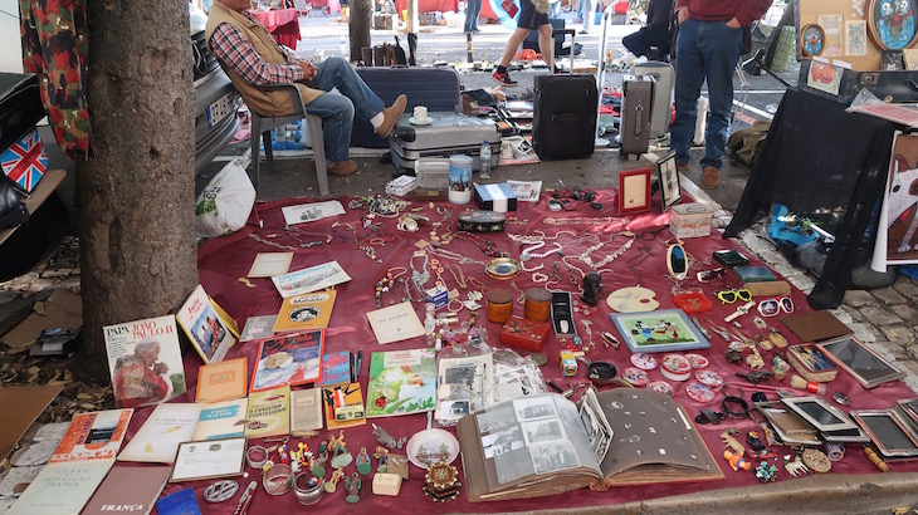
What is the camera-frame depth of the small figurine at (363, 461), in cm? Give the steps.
Edge pixels: (361, 448), (366, 475)
Real size across the line of sight ≈ 10.5 cm
Size in the image = √((366 − 361)² + (475 − 448)²) = 27 px
Focal length ≈ 620 px
Depth = focal length × real size ÷ size in the image = 620 × 10.5 ÷ 27 = 241.1 cm
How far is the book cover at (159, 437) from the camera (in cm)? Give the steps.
Edge pixels: (117, 459), (201, 404)
Real size across the line of sight ≈ 40.7 cm
Size in the image = √((201 − 117)² + (459 − 404)²) = 100 px
Depth = focal length × real size ÷ size in the image = 620 × 40.7 ÷ 100 = 252.3 cm
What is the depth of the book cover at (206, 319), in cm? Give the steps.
Edge pixels: (186, 299), (226, 354)
Real size across the line of sight ≈ 32.4 cm
Size in the image = √((226 − 186)² + (354 − 299)²) = 68 px
Depth = focal length × real size ÷ size in the image = 620 × 32.4 ÷ 68 = 295.4 cm
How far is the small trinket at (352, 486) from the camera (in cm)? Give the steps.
Edge pixels: (354, 472), (351, 503)
Real size across the line of sight ≈ 11.4 cm
Size in the image = √((354 − 351)² + (503 − 472)²) = 31 px
Depth = focal length × real size ÷ size in the image = 620 × 11.4 ÷ 31 = 228.0 cm
